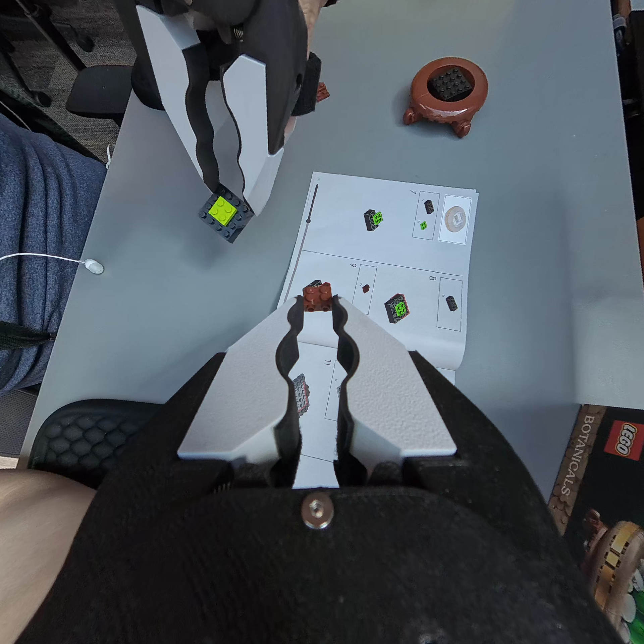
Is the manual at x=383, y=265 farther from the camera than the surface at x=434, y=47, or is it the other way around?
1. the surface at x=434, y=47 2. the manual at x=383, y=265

1. the surface at x=434, y=47

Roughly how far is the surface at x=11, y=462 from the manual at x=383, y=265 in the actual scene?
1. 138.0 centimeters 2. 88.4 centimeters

1. 138.0 centimeters

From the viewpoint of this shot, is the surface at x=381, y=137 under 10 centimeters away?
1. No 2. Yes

1. No

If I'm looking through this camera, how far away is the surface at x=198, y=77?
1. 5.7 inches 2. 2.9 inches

1. 5.7 inches

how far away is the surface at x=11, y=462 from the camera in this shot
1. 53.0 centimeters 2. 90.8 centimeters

2. 90.8 centimeters

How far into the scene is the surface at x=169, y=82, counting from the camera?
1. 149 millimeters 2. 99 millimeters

1. 149 millimeters

